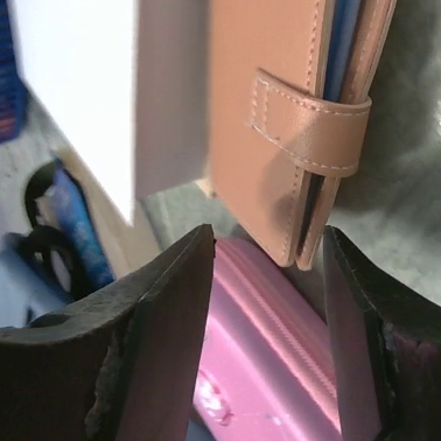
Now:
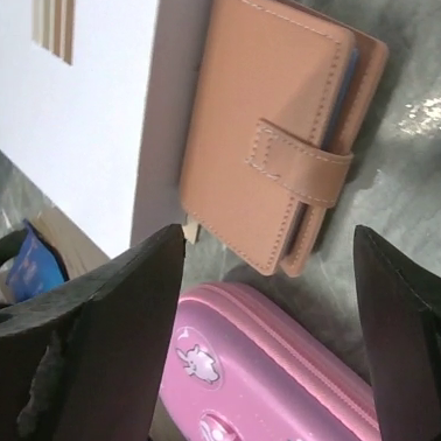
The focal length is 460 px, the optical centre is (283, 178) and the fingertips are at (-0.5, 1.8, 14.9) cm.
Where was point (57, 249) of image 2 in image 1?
[81, 182]
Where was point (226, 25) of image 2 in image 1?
out of view
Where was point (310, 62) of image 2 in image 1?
out of view
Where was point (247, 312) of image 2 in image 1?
[241, 274]
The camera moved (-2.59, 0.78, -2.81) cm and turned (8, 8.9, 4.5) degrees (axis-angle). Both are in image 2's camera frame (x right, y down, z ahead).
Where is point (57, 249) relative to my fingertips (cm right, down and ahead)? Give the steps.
Same point in image 1: (81, 182)
Lens distortion: small
With the camera's turn undone = (81, 182) rotated by (-8, -8.9, -4.5) degrees = (-11, 271)
Shift in x = -11 − 57 = -68 px
Pixels from centre = -11 − 283 = -294 px
Depth = (focal length × move right − pixels from centre × move ahead) / shift = (460 × (-2.59) − (-294) × (-2.81)) / (-68) = (-1191.4 − 826.14) / (-68) = -2017.54 / (-68) = 29.7 cm
Right of the camera = (x − centre x) × depth / focal length = (57 − 283) × 29.7 / 460 = -14.6 cm
Down from the camera = (y − centre y) × depth / focal length = (249 − 178) × 29.7 / 460 = 4.6 cm
Offset = (right, down, depth) − fingertips = (-14.6, 4.6, 29.7) − (-0.5, 1.8, 14.9) = (-14.1, 2.8, 14.8) cm
Is that point where the fingertips would close? no
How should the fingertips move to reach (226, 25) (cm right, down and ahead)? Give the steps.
Same point in image 1: out of view, so can't triangulate
Depth ≈ 17.7 cm
Right of the camera = (x − centre x) × depth / focal length = (226 − 283) × 17.7 / 460 = -2.2 cm
Down from the camera = (y − centre y) × depth / focal length = (25 − 178) × 17.7 / 460 = -5.9 cm
Offset = (right, down, depth) − fingertips = (-2.2, -5.9, 17.7) − (-0.5, 1.8, 14.9) = (-1.7, -7.7, 2.8) cm
Is that point where the fingertips would close? no
